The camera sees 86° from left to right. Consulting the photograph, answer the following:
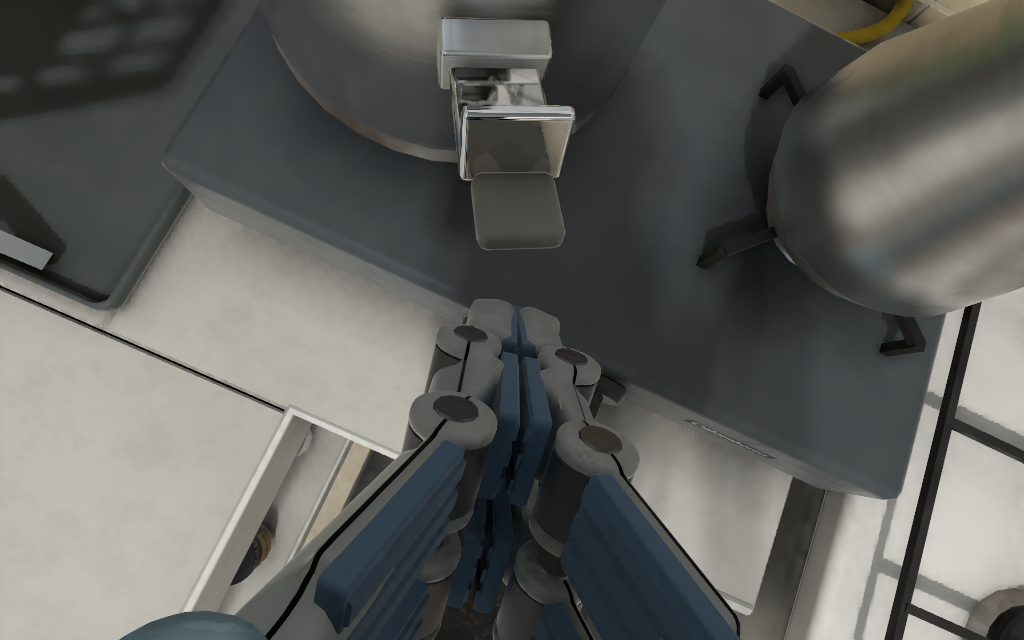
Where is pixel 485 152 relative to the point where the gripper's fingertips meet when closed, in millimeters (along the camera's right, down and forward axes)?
(-3, -68, 1)

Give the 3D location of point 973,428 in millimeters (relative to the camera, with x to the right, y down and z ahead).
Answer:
(313, 73, 372)

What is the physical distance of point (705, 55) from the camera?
35.1 centimetres

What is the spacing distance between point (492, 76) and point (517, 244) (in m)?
0.065

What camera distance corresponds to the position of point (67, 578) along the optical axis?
0.329 meters

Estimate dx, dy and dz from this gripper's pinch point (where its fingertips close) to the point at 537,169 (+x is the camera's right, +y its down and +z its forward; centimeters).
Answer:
(1.1, -6.6, 0.9)

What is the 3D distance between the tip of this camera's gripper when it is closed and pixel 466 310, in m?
0.169

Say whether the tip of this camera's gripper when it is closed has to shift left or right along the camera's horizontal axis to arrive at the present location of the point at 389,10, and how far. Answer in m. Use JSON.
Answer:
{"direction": "left", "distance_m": 0.035}

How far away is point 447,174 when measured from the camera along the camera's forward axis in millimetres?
311

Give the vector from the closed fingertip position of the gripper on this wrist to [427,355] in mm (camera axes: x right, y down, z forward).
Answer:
(-55, 1, 236)

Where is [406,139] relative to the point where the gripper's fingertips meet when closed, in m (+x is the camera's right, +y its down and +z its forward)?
(-0.045, -0.107, 0.109)

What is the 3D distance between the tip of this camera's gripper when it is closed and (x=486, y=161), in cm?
6.7

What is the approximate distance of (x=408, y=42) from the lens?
0.189 meters

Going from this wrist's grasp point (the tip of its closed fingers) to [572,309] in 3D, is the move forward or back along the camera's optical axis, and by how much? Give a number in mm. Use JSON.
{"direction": "forward", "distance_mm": 161}

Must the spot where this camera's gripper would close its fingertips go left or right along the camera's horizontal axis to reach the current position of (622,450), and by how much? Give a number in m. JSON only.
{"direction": "right", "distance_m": 0.023}

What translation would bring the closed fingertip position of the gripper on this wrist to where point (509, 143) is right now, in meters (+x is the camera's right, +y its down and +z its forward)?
(0.004, -0.070, -0.001)

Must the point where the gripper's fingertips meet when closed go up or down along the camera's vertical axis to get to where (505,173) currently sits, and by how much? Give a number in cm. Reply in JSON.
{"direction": "up", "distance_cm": 6.4}

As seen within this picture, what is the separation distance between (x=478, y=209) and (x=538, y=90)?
0.054m

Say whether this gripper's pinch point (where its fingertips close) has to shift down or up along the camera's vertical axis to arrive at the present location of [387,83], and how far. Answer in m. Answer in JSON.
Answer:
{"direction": "up", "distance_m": 0.116}

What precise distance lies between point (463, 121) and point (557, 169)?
3.2 cm
